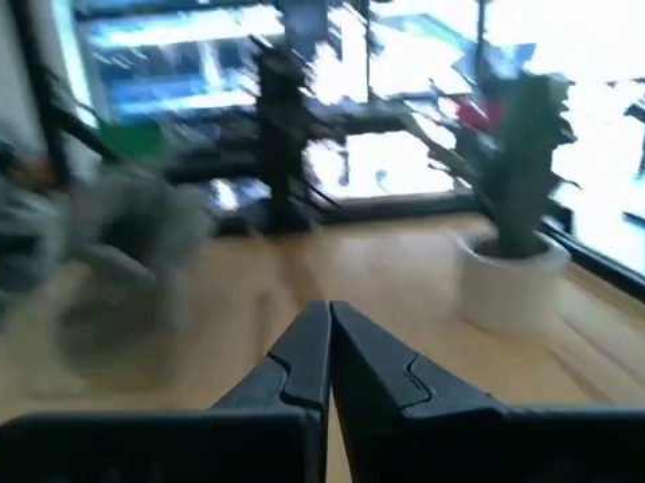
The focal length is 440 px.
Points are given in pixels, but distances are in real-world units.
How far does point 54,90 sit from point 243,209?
1.140ft

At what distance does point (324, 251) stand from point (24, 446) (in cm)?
61.1

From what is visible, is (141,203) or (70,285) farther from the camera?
(70,285)

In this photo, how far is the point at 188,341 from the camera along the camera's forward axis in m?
0.44

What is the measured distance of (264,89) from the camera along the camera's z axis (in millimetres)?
581

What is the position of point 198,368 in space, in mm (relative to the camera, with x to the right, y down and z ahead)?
(-115, 117, 394)

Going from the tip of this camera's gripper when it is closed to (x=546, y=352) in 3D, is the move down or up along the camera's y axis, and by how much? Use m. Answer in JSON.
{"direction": "down", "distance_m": 0.078}

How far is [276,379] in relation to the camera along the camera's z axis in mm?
65

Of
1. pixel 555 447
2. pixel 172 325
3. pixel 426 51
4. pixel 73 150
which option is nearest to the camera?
pixel 555 447

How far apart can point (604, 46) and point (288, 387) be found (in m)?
3.42

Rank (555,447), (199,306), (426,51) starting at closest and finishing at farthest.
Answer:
(555,447), (199,306), (426,51)

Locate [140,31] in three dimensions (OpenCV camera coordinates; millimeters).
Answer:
(-1217, -1406, 2814)

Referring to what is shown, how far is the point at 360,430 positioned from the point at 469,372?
32.3 centimetres

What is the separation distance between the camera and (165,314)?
1.214ft

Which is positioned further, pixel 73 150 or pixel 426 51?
pixel 426 51

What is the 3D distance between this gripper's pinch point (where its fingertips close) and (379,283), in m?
0.43

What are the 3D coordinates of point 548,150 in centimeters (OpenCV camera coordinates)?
(17.5, -7.0, 35.0)

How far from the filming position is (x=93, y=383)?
37.7cm

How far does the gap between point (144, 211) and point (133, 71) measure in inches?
117.04

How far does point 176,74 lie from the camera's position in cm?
294.5

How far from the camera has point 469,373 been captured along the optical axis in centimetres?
37.1

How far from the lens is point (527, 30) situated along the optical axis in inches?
108.01

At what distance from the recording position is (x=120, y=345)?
0.37m

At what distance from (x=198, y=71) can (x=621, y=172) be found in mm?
2816

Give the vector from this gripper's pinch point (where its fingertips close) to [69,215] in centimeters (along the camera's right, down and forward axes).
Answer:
(-21.0, -4.0, 23.2)

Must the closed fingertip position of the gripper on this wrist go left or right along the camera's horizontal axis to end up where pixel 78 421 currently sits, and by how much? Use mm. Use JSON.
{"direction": "left", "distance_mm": 22}

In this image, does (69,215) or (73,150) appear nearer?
(69,215)
